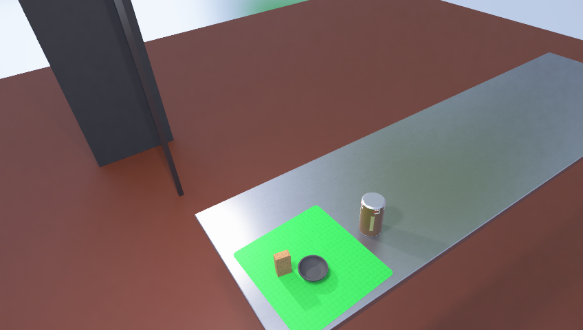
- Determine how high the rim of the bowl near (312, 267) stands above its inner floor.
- ~18 millimetres
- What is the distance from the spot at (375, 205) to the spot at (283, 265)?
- ~295 millimetres
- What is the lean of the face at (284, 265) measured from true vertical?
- ~0°
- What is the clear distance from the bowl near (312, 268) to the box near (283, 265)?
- ~16 millimetres
